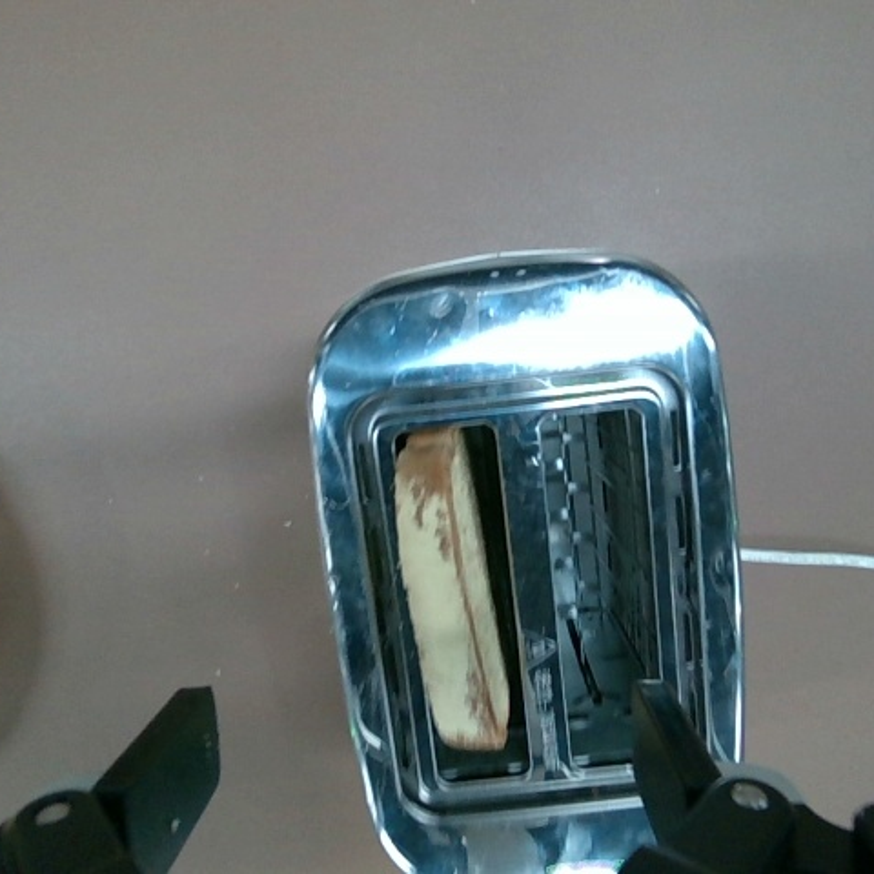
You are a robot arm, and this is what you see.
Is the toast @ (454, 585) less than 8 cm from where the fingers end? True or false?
true
